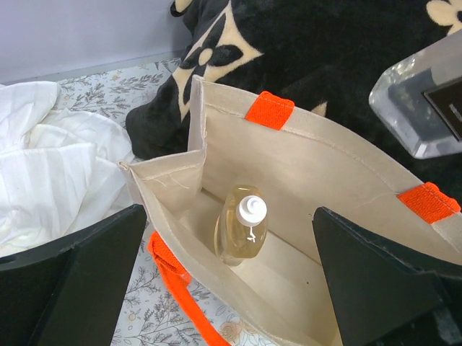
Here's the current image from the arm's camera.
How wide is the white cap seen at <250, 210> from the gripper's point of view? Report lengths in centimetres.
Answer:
~3.0 cm
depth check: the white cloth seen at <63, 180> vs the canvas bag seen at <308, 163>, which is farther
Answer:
The white cloth
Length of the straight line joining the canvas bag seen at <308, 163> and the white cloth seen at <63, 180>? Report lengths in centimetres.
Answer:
~35.7 cm
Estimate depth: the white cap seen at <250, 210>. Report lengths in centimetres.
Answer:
~29.1 cm
